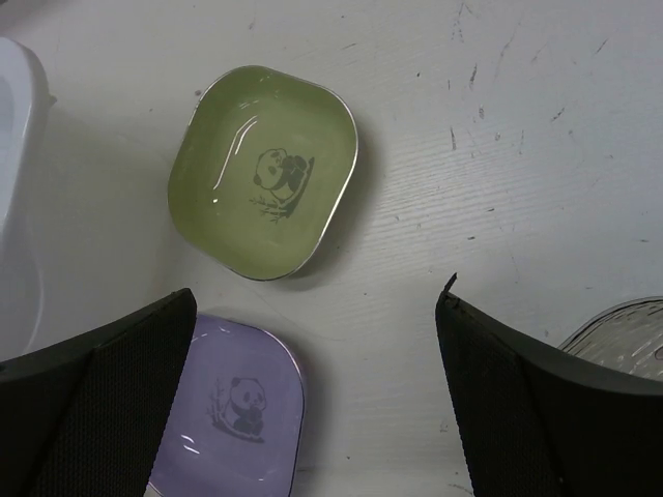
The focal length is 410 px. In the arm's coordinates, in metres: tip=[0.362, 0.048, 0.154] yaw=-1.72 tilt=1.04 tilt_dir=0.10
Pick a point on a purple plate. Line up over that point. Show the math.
Purple plate: pixel (231, 435)
Spot straight below the gripper: (402, 298)
Offset right in the picture: about -0.140 m
Offset up in the picture: about -0.112 m
Picture right, in the arm's axes = (cos(yaw), sin(yaw)) = (cos(-1.72), sin(-1.72)) = (-0.149, -0.989)
Picture up, in the arm's axes = (-sin(yaw), cos(yaw)) = (0.989, -0.149)
Move = offset right * picture right + offset up * picture up = -0.140 * (-0.149, -0.989) + (-0.112) * (0.989, -0.149) = (-0.090, 0.155) m
New position = tip + move = (0.362, 0.048) + (-0.090, 0.155) = (0.272, 0.203) m
Distance to move = sqrt((-0.090)^2 + 0.155^2) = 0.179 m
Already lined up (within 0.02 m)? 0.179 >= 0.02, so no
